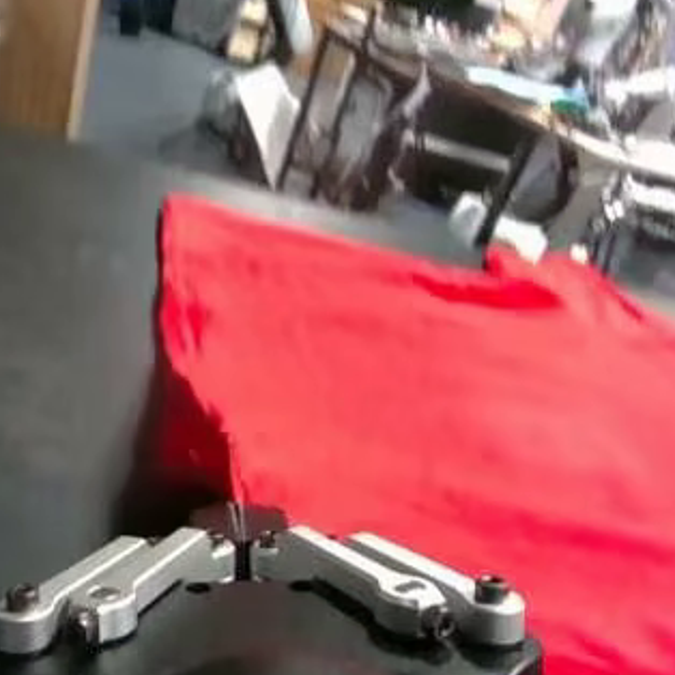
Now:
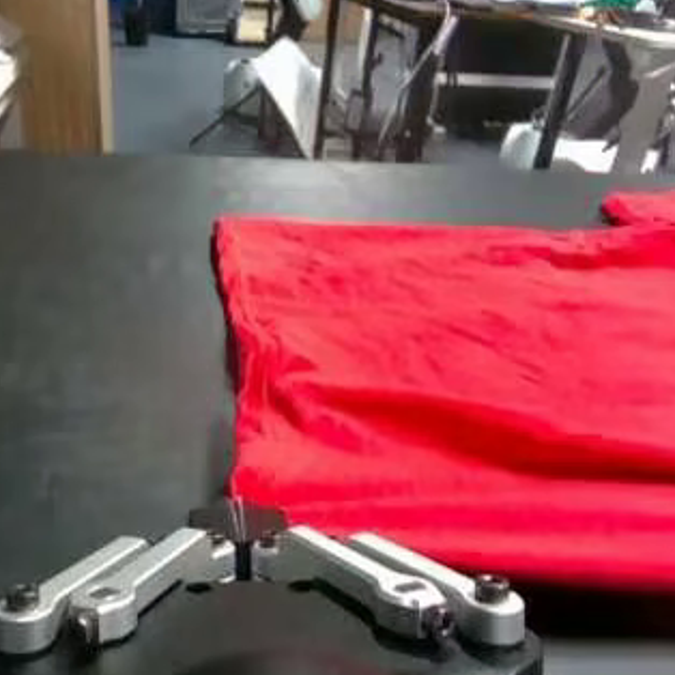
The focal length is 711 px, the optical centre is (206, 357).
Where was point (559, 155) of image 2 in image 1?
[500, 233]
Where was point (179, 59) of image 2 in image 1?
[167, 60]
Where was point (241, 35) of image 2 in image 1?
[232, 51]
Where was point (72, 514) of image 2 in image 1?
out of view
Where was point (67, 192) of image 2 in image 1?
[21, 167]
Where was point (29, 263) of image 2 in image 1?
out of view
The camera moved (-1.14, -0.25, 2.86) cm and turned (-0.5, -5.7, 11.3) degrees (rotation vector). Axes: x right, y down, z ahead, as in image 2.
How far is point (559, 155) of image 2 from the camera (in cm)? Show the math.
Match in image 1: (500, 233)
Lens distortion: small
Without the rotation = (500, 233) rotated by (0.5, 5.7, -11.3) degrees = (554, 156)
Disparity in x = 554 − 559 = -5 px, too small to triangulate
Depth by eye ≈ 266.3 cm
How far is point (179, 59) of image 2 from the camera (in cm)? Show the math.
Match in image 1: (167, 60)
Lens distortion: small
Without the rotation = (167, 60) rotated by (0.5, 5.7, -11.3) degrees = (179, 61)
Disparity in y = 61 − 59 = 2 px, too small to triangulate
Depth by eye ≈ 494.0 cm
